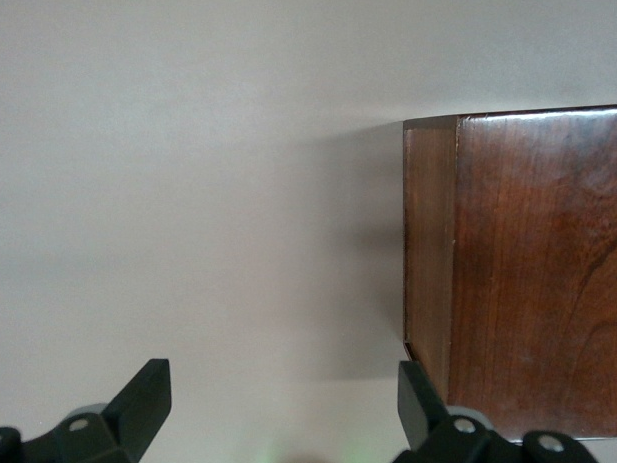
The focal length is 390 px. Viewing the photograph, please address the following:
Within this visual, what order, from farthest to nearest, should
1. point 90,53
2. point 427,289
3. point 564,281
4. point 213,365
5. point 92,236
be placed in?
point 213,365 > point 92,236 > point 90,53 > point 427,289 > point 564,281

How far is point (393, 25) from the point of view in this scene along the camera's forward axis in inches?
20.07

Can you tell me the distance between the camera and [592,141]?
336 mm

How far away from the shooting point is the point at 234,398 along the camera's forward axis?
65.4 centimetres

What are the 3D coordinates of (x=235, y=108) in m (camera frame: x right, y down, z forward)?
(-0.101, -0.171, 0.540)

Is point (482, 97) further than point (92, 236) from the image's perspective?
No

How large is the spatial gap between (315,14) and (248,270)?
14.61 inches

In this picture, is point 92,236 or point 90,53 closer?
point 90,53

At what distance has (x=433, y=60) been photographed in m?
0.52

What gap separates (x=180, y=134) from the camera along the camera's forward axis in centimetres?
55.0

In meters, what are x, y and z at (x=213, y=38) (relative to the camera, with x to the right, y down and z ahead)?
(-0.127, -0.259, 0.519)

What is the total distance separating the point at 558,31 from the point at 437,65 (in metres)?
0.16

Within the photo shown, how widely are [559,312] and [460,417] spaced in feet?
1.05

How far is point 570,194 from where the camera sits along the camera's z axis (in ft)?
1.14

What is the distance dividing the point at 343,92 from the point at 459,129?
0.24 meters

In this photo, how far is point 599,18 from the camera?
50.3 cm

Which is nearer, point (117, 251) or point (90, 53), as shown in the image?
point (90, 53)

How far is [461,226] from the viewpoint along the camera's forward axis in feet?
1.17

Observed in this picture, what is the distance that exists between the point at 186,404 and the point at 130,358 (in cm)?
12.4

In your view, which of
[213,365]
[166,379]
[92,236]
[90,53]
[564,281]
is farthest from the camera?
[213,365]

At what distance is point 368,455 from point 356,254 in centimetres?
37.3

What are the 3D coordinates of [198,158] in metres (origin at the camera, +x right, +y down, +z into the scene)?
(-0.158, -0.105, 0.557)

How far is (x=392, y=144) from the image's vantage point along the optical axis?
54.7 centimetres
